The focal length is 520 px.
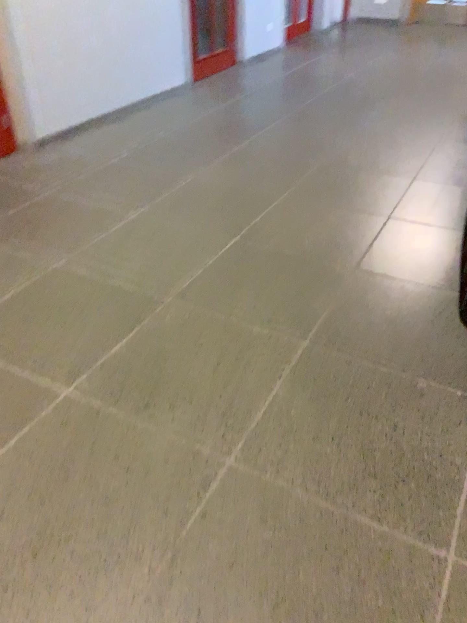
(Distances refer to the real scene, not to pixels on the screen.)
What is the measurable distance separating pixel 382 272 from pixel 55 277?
164 cm

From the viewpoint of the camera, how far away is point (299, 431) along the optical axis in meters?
1.79

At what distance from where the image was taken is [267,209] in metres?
3.24

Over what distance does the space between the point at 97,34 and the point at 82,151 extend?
44.8 inches

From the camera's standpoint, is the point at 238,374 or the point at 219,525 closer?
the point at 219,525

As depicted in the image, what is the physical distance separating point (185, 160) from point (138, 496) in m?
2.91

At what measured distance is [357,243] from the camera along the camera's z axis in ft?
9.44

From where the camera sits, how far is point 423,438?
1.76 m

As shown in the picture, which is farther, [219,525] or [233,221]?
[233,221]

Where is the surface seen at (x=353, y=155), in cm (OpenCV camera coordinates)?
(94, -116, 404)

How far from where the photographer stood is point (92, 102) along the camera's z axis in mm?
4582

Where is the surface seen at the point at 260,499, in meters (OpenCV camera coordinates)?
(0.08, 0.59, 1.57)

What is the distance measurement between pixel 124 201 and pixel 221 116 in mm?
2050

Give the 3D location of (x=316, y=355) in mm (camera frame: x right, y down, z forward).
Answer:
(341, 206, 2111)

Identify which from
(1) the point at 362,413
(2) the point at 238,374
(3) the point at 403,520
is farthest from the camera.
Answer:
(2) the point at 238,374

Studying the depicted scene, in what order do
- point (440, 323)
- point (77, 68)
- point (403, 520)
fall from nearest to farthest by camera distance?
point (403, 520), point (440, 323), point (77, 68)

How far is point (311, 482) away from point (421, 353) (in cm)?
81

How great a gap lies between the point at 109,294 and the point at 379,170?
7.55 ft

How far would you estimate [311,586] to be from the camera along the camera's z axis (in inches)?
53.2

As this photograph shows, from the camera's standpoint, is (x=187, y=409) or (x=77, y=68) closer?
(x=187, y=409)

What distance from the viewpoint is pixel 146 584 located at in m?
1.36

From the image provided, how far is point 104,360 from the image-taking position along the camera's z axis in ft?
6.84

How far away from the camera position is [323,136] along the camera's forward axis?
4449 mm
